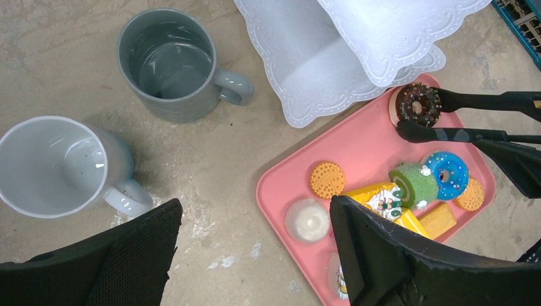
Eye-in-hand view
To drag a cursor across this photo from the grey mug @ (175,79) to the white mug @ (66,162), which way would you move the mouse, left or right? left
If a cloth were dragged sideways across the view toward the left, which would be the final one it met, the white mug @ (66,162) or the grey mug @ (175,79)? the white mug
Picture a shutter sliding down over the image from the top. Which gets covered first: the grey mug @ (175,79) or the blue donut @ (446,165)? the grey mug
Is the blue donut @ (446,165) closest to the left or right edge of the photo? right
